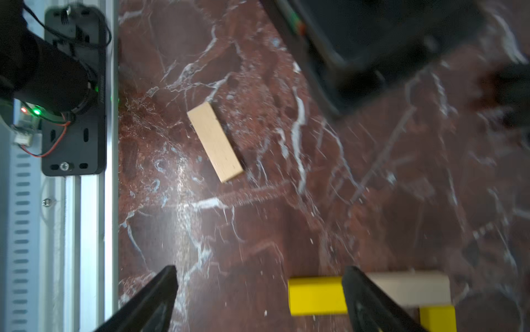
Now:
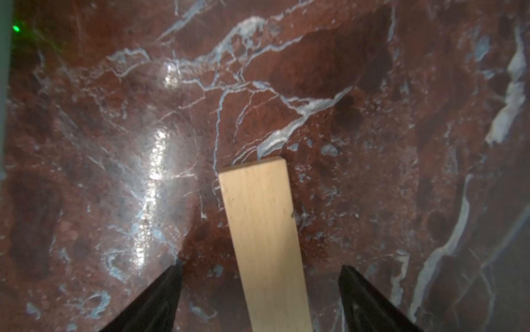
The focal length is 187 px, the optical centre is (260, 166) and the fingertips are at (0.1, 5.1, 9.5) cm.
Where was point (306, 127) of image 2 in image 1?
[218, 92]
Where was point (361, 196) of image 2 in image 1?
[249, 110]
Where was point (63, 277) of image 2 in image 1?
[141, 176]
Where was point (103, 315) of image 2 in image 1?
[158, 190]
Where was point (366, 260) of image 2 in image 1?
[262, 137]
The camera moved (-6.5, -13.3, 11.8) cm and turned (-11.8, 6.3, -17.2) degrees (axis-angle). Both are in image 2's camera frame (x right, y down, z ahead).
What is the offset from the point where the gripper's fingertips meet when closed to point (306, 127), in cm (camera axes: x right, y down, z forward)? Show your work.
Match in image 1: (218, 92)
Lens distortion: small, but non-square pixels can throw off triangulation
Depth by eye ≈ 9.2 cm
Right of the camera ≈ 2.3 cm
Down from the camera ≈ -1.7 cm
Offset = (right, down, depth) - fingertips = (2.3, -1.7, 9.2) - (0.1, 5.1, 9.5) = (2.2, -6.8, -0.3) cm
Between the fingers? no
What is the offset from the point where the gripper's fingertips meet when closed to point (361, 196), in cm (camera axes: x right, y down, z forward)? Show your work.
Match in image 1: (249, 110)
Lens distortion: small, but non-square pixels can throw off triangulation
Depth by eye ≈ 10.0 cm
Right of the camera = (x - centre x) · depth / focal length = (361 - 260) · 10.0 / 187 = 5.4 cm
Down from the camera = (y - centre y) · depth / focal length = (196 - 166) · 10.0 / 187 = 1.6 cm
Offset = (right, down, depth) - fingertips = (5.4, 1.6, 10.0) - (0.1, 5.1, 9.5) = (5.3, -3.5, 0.5) cm
Between the fingers? no
